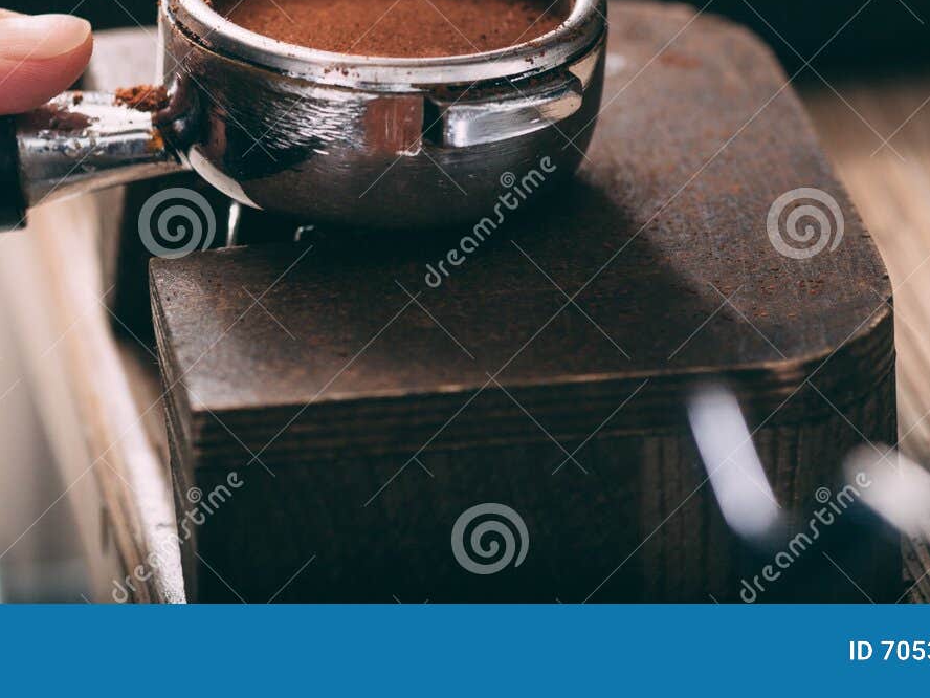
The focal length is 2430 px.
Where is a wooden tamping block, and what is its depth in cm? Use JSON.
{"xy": [537, 362], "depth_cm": 36.0}
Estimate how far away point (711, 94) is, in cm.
42.8
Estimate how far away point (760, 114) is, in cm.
42.2
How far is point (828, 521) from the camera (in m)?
0.376
